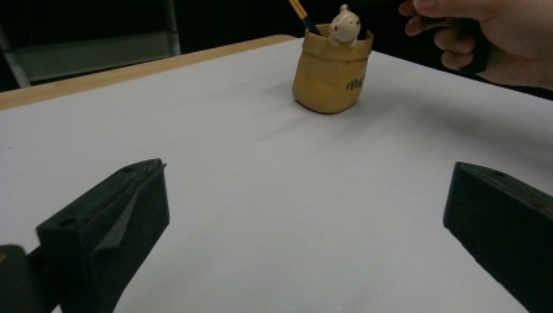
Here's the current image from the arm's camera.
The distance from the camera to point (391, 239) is 0.187 metres.
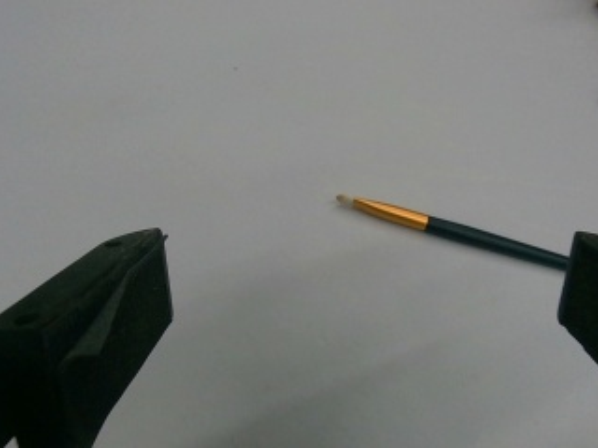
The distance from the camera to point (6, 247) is 0.176 metres.
